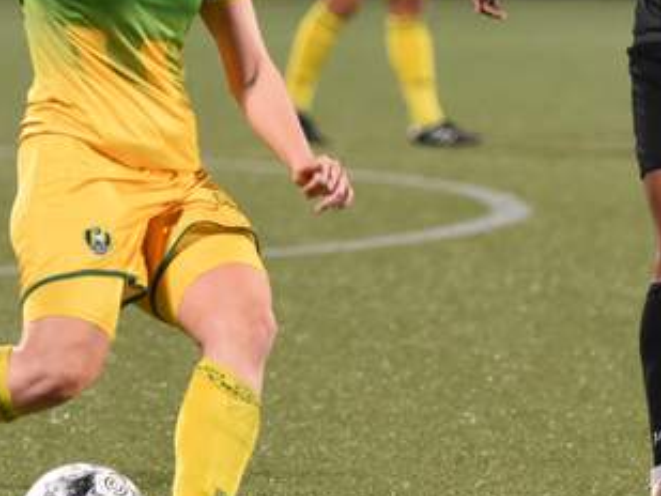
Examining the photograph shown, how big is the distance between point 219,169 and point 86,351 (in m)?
14.5

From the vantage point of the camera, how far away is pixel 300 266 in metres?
19.8

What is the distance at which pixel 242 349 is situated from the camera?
10911mm

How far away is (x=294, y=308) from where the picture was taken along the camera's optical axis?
17.9 m

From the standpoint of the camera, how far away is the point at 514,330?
56.4ft

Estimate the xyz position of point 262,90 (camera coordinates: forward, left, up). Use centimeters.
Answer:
(1161, 13, 29)

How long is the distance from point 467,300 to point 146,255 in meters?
7.18

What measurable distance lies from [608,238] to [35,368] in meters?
10.9

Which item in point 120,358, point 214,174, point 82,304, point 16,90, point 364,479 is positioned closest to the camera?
point 82,304

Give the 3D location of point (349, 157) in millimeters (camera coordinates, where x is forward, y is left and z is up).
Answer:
(26469, -81, 381)

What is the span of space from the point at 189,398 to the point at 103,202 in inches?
15.3

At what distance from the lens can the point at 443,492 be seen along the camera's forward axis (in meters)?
12.6

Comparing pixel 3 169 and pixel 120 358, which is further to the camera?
pixel 3 169

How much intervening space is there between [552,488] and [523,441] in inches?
44.0

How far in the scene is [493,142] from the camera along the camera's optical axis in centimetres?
2804

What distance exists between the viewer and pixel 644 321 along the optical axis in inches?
493

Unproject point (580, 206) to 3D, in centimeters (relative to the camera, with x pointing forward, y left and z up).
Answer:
(2331, -92, 15)

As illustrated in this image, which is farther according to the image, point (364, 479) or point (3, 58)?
point (3, 58)

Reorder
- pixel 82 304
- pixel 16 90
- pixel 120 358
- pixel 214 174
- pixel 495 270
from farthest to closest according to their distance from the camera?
pixel 16 90 > pixel 214 174 > pixel 495 270 > pixel 120 358 > pixel 82 304

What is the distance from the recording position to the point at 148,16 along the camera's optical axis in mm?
11358

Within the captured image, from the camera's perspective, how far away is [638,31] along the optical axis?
41.9 feet

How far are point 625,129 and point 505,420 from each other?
15.3 m

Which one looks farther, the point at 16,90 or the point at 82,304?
the point at 16,90
